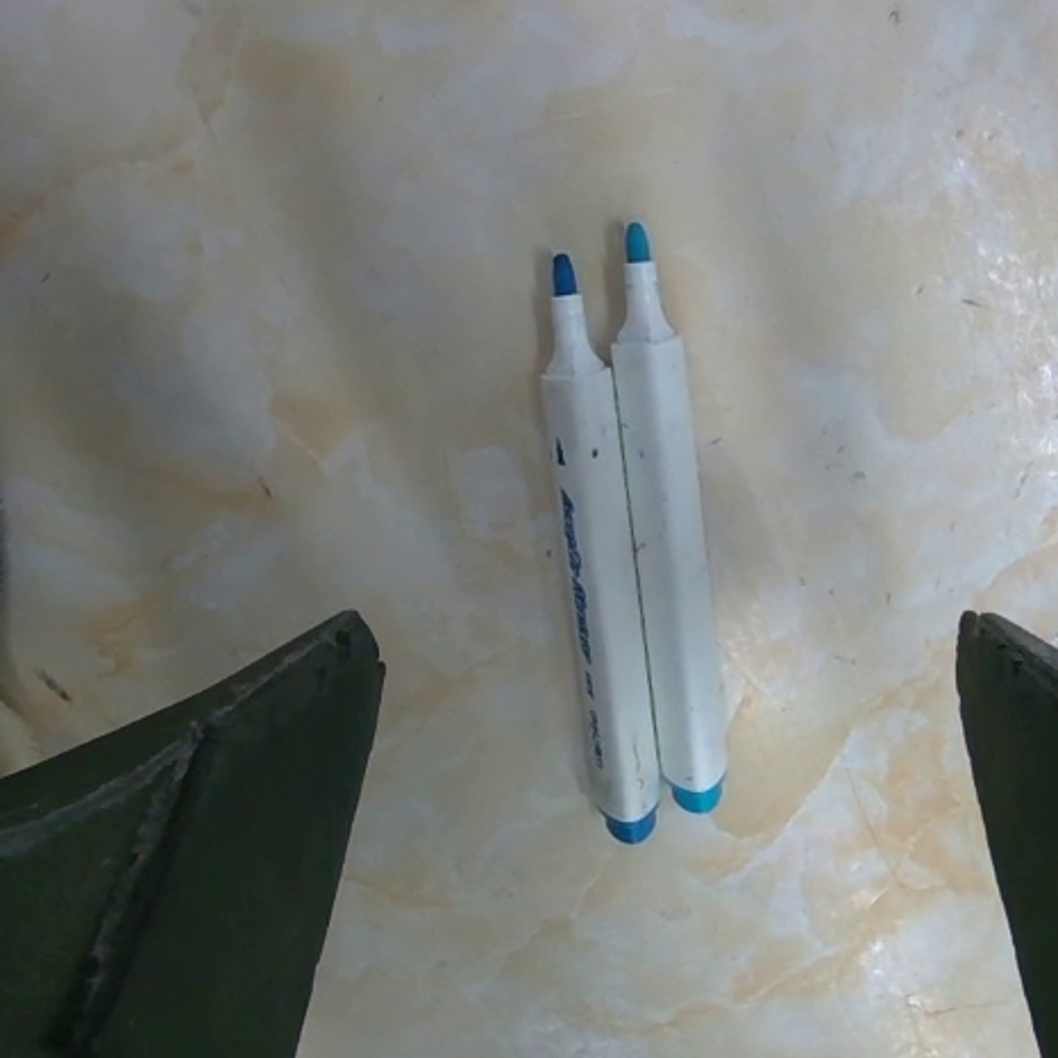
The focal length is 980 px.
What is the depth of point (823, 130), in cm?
17.0
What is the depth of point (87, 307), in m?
0.16
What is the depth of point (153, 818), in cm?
8.5
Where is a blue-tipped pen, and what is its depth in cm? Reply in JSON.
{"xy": [561, 262], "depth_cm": 16.8}
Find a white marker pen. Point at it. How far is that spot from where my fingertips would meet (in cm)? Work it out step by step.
Where the fingertips would meet: pixel (667, 641), depth ≈ 14.9 cm
White marker pen: pixel (582, 400), depth ≈ 16.9 cm
Ahead = object depth − fingertip depth = 16.9 − 14.9 = 2.0 cm
Right of the fingertips ≈ -1.5 cm
Down from the fingertips ≈ -3.9 cm
Total distance = √(ahead² + right² + down²) = √(2.0² + (-1.5)² + (-3.9)²) = 4.6 cm
